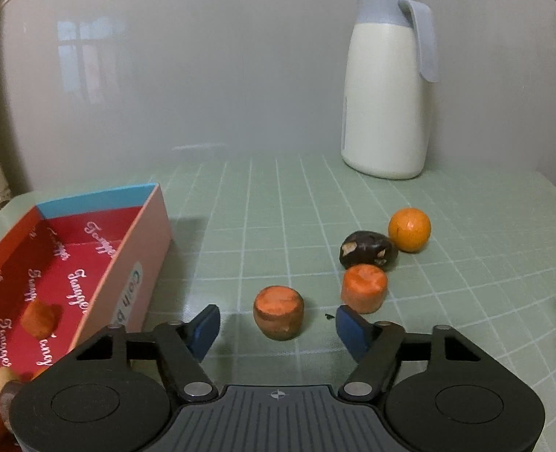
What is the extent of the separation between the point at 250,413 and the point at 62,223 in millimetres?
285

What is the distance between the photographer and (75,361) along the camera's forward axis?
58 mm

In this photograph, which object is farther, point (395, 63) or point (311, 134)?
point (311, 134)

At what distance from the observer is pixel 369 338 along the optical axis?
0.10 metres

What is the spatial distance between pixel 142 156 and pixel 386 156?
0.40m

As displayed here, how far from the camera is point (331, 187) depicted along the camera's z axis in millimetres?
321

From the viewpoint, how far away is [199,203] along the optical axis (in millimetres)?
301

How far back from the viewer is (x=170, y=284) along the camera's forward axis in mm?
196

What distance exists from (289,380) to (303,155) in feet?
1.14

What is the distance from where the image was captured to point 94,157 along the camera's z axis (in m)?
0.43

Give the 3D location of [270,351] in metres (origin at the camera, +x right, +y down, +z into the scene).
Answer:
(-0.004, 0.073, 0.148)

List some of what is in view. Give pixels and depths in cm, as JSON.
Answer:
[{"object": "brownish-orange stubby fruit", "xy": [278, 317], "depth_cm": 14.1}, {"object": "red box", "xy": [96, 263], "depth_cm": 21.3}, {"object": "round orange", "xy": [410, 230], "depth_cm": 20.0}, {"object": "dark brown fruit", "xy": [368, 248], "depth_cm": 17.8}]

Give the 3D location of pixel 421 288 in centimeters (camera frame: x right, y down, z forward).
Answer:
(10.8, 4.6, 18.1)

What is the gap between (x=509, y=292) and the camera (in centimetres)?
16.5

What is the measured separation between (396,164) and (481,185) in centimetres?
16.7

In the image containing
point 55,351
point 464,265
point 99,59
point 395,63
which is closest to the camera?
point 55,351

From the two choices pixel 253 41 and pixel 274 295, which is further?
pixel 253 41

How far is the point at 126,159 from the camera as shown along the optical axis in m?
0.44
